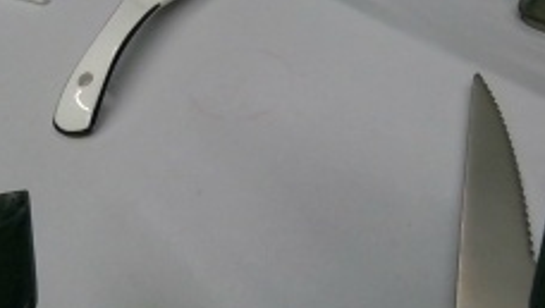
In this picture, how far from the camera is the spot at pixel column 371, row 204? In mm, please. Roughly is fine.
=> approx. 157 millimeters
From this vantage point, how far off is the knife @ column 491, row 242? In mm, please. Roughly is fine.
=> approx. 145 millimeters
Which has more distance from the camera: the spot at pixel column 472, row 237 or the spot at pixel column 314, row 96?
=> the spot at pixel column 314, row 96
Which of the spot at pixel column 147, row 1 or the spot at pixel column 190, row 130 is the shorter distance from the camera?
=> the spot at pixel column 190, row 130
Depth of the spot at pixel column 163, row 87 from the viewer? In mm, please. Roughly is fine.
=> approx. 199 millimeters
